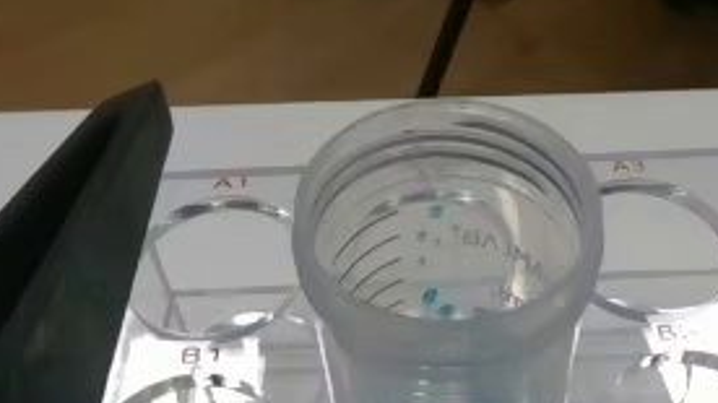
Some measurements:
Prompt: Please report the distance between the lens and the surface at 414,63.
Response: 1.40 meters

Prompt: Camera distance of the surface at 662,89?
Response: 1.33 meters

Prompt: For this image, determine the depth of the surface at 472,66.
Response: 1.39 meters

